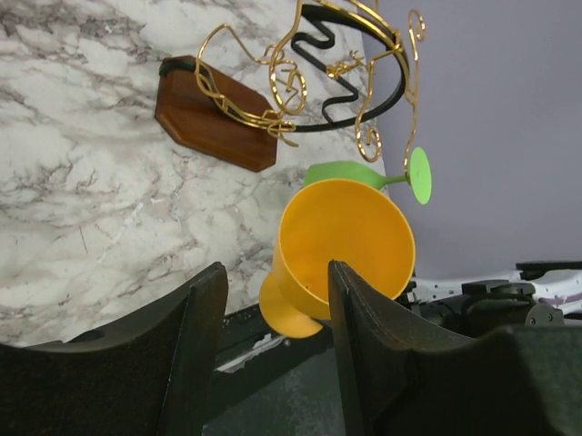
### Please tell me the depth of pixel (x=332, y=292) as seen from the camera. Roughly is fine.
Approximately 13 centimetres

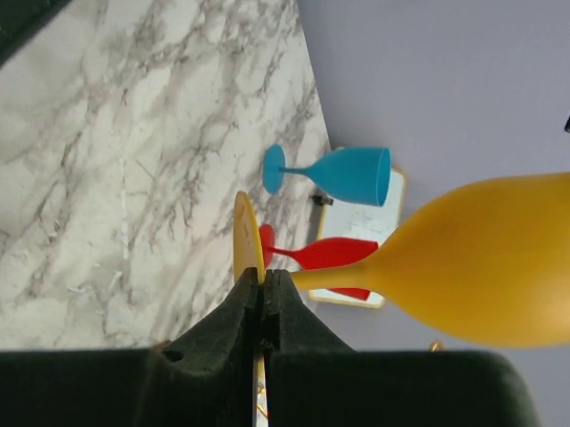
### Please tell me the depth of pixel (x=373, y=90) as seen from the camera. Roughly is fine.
Approximately 76 centimetres

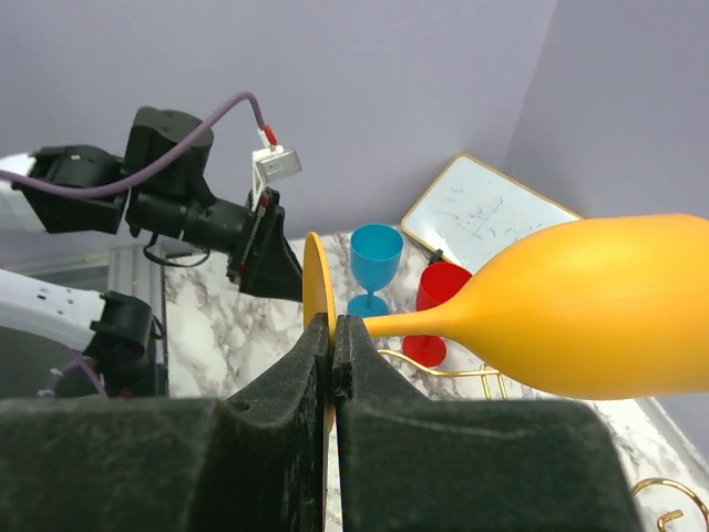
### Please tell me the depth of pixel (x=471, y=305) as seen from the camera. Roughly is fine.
Approximately 17 centimetres

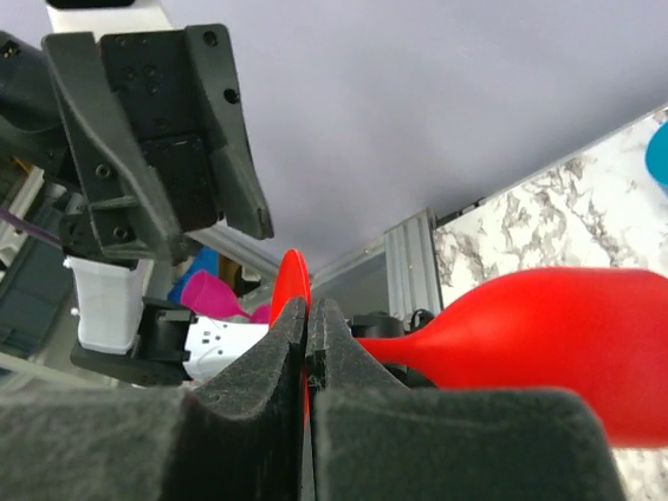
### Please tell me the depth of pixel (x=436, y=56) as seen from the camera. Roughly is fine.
Approximately 56 centimetres

